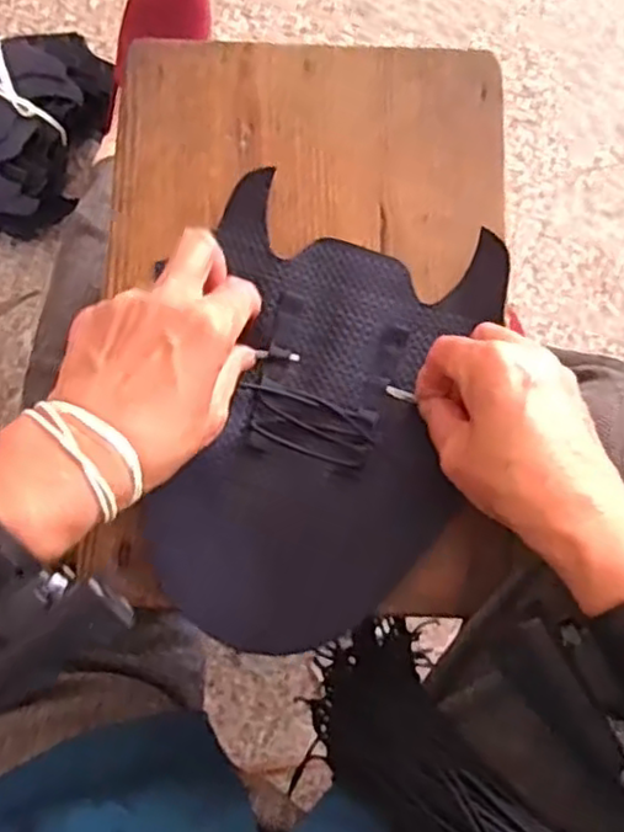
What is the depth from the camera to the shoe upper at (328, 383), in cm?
43.5
